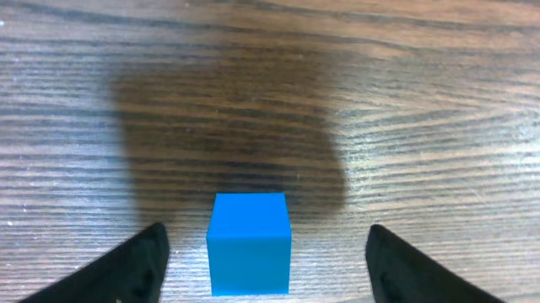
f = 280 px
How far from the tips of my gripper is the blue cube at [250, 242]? 1.8 cm
